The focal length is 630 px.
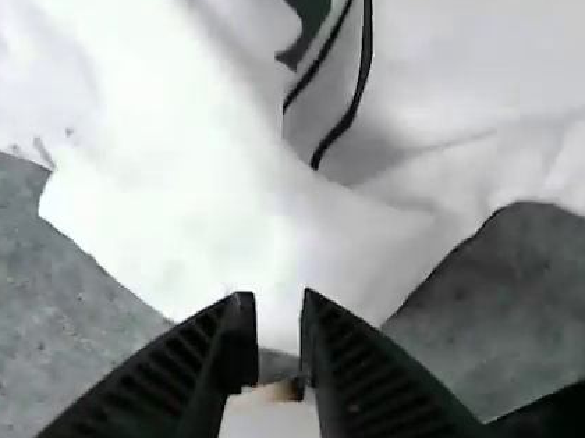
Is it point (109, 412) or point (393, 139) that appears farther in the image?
point (393, 139)

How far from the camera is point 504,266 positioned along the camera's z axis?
222mm

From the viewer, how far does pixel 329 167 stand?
0.213 meters

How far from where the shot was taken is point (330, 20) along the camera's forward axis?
193 mm

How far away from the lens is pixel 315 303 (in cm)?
13.0

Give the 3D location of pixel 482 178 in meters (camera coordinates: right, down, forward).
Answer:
(0.063, -0.013, 0.212)

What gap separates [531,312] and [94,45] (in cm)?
17.4

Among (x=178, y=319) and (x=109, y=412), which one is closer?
(x=109, y=412)

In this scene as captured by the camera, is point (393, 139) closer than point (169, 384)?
No

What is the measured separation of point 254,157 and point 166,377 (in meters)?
0.103

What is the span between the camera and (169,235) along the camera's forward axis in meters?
0.216

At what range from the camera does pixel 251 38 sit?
0.194 m

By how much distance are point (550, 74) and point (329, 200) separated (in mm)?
80

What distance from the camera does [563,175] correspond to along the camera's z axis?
0.210 metres

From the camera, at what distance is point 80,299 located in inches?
9.03

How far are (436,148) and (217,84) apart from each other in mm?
75

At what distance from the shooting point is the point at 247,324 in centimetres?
12.4

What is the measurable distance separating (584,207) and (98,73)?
0.536 ft

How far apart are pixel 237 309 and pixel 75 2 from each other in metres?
0.115

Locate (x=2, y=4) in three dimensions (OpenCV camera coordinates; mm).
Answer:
(-87, -64, 189)

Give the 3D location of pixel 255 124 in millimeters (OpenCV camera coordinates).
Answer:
(-11, -29, 193)
